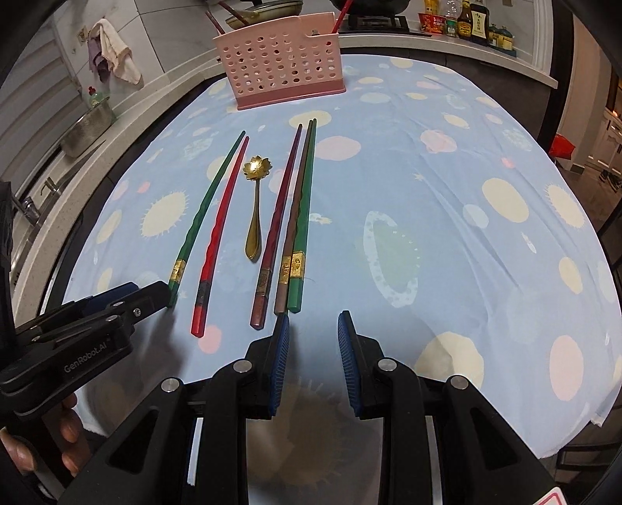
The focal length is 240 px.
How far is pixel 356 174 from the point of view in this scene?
19.6cm

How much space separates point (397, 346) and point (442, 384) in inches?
1.91

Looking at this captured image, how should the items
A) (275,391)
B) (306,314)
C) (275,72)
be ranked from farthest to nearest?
(275,72) > (306,314) > (275,391)

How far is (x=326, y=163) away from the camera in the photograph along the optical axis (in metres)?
0.21

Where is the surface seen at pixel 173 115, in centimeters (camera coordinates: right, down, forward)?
(-37.2, -39.0, 48.0)

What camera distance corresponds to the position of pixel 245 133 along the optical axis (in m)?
0.28

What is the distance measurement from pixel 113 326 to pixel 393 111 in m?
0.35

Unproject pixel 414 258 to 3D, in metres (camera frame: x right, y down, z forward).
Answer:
(0.066, -0.002, 0.146)

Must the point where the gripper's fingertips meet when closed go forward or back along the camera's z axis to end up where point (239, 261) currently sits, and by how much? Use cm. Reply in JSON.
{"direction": "forward", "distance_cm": 3.9}

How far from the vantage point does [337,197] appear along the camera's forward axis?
18.4 centimetres

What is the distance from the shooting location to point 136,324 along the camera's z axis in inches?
6.04

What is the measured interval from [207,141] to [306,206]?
0.22 metres

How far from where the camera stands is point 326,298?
14.2 centimetres

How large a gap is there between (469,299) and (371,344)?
3.12 inches

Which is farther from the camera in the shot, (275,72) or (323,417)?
(275,72)

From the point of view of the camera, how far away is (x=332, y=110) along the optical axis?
27.2 centimetres

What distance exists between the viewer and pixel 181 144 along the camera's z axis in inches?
11.90

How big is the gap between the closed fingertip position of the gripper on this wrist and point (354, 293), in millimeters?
32

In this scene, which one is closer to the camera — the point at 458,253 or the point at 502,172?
the point at 458,253

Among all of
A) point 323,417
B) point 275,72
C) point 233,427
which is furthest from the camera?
point 275,72

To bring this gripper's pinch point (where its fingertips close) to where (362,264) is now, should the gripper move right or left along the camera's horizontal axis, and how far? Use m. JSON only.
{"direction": "right", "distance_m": 0.031}

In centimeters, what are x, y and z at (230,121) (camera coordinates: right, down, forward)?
(-12.7, -21.5, 31.1)

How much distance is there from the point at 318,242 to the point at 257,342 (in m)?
0.09

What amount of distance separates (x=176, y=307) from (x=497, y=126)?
1.411 feet

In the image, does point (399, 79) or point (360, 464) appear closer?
point (360, 464)

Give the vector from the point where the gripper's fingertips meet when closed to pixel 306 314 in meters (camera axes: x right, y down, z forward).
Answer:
(-0.004, -0.005, 0.010)

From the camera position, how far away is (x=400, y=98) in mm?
276
